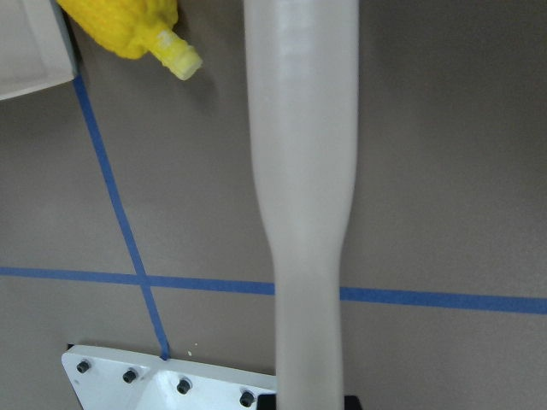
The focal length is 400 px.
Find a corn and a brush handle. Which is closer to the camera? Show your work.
Corn: at (130, 27), depth ≈ 20.0 cm
Brush handle: at (302, 49), depth ≈ 10.7 cm
Comparison: 10.7 < 20.0
Closer to the camera: brush handle
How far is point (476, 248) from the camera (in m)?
0.213
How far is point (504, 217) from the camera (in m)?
0.201
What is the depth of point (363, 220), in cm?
23.2
